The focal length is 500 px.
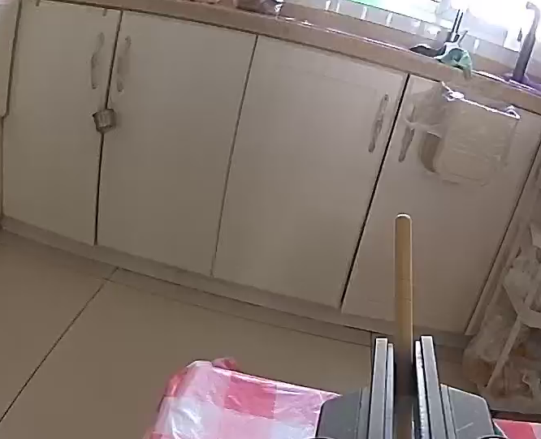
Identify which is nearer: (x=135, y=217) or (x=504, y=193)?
(x=504, y=193)

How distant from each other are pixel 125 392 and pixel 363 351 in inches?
26.16

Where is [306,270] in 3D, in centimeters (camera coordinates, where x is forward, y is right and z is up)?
(135.3, 9.7, -13.8)

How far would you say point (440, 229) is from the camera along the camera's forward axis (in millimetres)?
1230

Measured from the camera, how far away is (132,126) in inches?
50.31

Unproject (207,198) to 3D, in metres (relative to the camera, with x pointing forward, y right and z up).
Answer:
(1.321, -0.168, 0.055)

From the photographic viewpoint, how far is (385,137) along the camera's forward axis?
46.19 inches

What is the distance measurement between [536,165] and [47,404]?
1294 mm

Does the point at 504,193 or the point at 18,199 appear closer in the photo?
the point at 504,193

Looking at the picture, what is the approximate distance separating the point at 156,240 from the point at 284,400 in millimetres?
930

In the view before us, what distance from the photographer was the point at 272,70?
1166 mm

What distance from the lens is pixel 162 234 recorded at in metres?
1.390

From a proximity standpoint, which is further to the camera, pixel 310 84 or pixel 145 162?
pixel 145 162

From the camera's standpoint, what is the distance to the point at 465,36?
1.553m

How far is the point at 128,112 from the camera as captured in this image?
1.262m

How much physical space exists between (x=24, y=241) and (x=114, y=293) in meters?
0.401

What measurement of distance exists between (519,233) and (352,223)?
0.432 meters

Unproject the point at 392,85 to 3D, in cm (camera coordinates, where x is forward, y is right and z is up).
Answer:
(112.5, 27.9, 31.8)

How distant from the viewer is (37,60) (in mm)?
1246

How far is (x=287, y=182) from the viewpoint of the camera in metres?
1.263

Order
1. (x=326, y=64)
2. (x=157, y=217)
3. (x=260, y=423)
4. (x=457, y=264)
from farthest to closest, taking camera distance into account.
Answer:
1. (x=157, y=217)
2. (x=457, y=264)
3. (x=326, y=64)
4. (x=260, y=423)

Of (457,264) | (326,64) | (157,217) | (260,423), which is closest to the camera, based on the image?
(260,423)

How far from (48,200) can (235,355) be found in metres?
0.726
